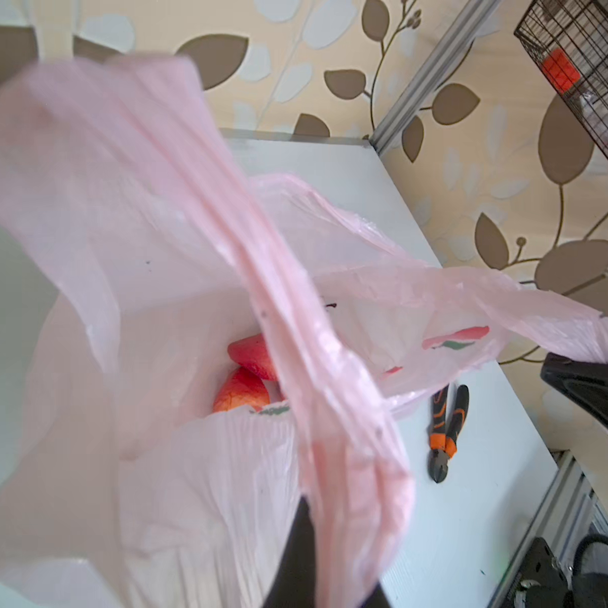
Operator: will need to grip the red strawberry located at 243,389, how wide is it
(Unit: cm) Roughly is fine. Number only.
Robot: 4
